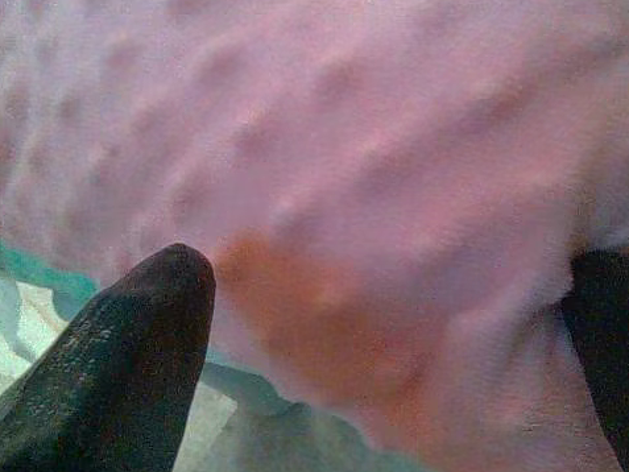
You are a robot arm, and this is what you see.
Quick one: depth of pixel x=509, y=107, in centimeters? 8.3 centimeters
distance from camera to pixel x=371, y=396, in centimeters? 11.0 centimeters
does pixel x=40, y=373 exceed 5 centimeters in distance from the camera yes
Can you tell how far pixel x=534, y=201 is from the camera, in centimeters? 8.4 centimeters
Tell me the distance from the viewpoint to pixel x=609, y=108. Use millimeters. 84 millimeters
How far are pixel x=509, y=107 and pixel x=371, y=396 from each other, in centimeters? 6.3 centimeters
